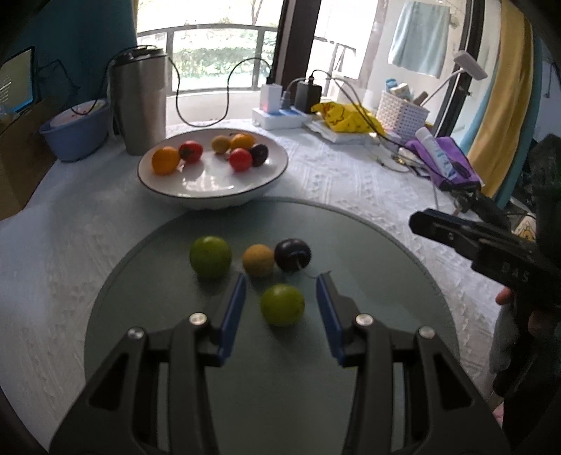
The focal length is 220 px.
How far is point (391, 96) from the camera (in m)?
0.378
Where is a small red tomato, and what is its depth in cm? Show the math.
Location: (240, 158)
Endpoints: (231, 166), (250, 153)
Apparent size = √((250 − 231)² + (166 − 153)²) = 23 px
Actual size ≈ 2.6 cm
Distance = focal length × actual size ÷ apparent size = 220 × 2.6 ÷ 23 = 24.9 cm
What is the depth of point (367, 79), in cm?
165.9
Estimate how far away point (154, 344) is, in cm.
6.4
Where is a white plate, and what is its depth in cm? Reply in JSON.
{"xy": [209, 183], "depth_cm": 22.9}
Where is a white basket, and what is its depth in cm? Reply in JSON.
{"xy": [398, 116], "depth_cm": 37.7}
